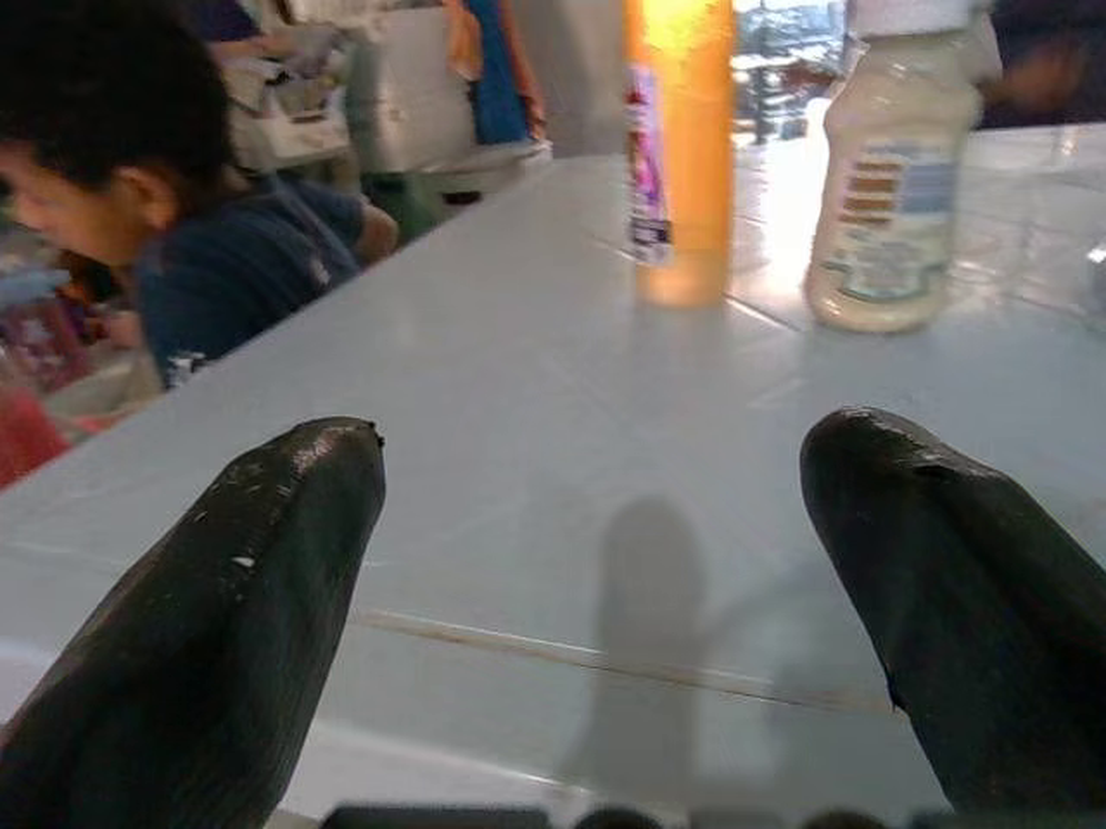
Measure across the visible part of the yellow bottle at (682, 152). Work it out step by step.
Real span ≈ 4.8 cm
Edge pixels: (629, 152), (730, 152)
Span in the image = 730 - 629 = 101 px
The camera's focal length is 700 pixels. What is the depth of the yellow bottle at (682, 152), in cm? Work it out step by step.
Depth = focal length * real span / span in the image = 700 * 4.8 / 101 = 33.3 cm
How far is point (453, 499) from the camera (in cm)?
23.5
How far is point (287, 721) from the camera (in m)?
0.072
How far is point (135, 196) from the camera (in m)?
0.538
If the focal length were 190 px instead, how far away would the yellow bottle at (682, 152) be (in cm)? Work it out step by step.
Depth = focal length * real span / span in the image = 190 * 4.8 / 101 = 9.0 cm
